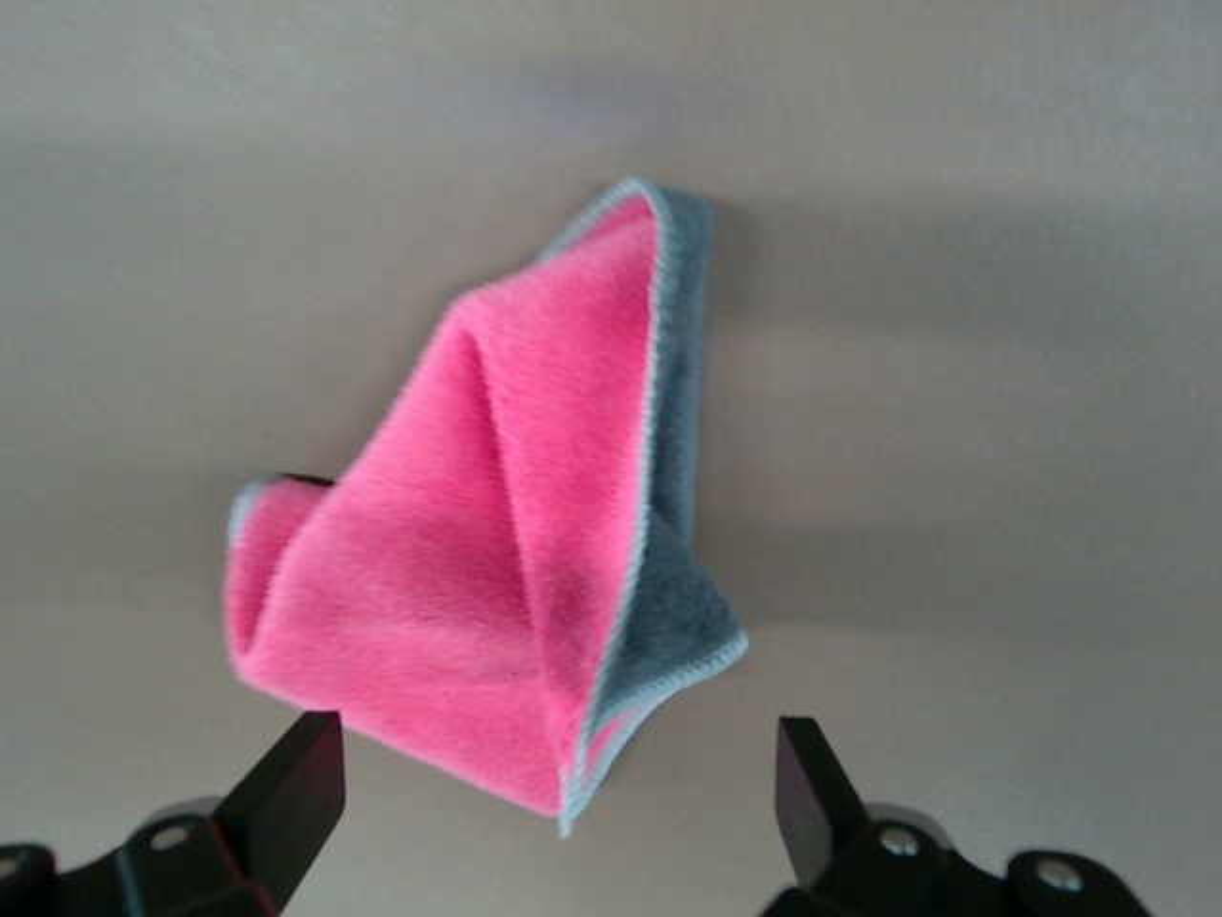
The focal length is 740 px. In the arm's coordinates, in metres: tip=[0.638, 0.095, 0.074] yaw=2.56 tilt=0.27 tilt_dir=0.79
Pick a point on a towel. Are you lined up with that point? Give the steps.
Towel: pixel (493, 597)
Where the gripper would land: (576, 665)
Offset right in the image ≈ -0.027 m
Offset up in the image ≈ 0.001 m
Image right, in the arm's axes = (cos(yaw), sin(yaw)) = (cos(2.56), sin(2.56)) = (-0.836, 0.549)
Image up, in the arm's axes = (-sin(yaw), cos(yaw)) = (-0.549, -0.836)
Move = offset right × image right + offset up × image up = -0.027 × (-0.836, 0.549) + 0.001 × (-0.549, -0.836) = (0.022, -0.016) m
Goal = tip + move = (0.638, 0.095) + (0.022, -0.016) = (0.660, 0.079) m
Distance to move = √(0.022² + (-0.016)²) = 0.027 m
Lined up (within 0.02 m)? 0.027 ≥ 0.02, so no
